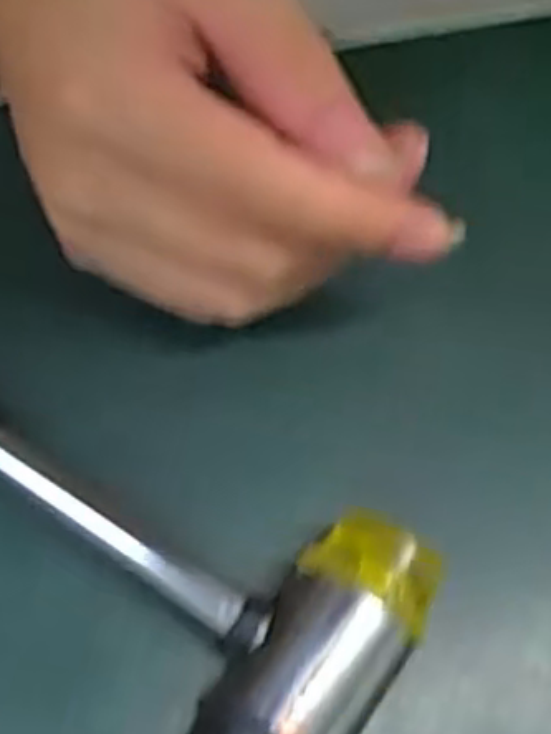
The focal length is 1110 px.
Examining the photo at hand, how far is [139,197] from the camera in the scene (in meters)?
0.26

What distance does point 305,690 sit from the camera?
0.850 ft

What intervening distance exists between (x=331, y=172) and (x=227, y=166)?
0.02m

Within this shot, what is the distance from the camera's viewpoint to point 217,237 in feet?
0.85

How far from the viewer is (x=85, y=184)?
266 mm

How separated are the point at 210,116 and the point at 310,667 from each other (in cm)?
12.9

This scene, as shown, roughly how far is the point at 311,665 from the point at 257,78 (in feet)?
0.45

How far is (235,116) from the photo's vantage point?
25.4cm

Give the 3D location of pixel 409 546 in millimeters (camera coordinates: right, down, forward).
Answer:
(33, 44, 275)

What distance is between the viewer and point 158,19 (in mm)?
262

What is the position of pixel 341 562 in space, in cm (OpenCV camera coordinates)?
(1.6, 4.9, 27.8)

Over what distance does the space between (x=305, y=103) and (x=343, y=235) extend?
32 millimetres

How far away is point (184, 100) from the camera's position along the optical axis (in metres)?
0.25

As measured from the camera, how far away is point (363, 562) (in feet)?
0.90

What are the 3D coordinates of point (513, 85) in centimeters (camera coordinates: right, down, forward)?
(9.3, -11.1, 47.6)

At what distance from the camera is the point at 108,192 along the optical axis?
0.26 meters
